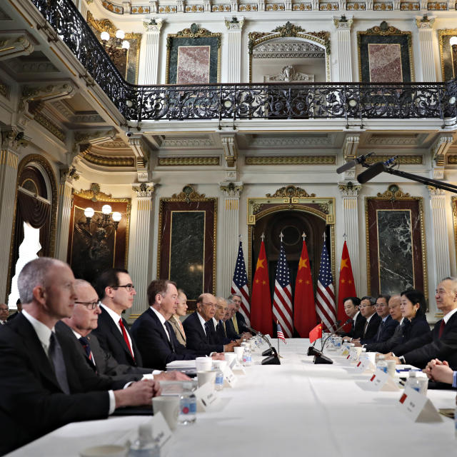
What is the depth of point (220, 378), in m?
2.363
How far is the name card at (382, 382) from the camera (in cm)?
236.1
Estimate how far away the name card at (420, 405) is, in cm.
168.2
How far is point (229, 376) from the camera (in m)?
2.533
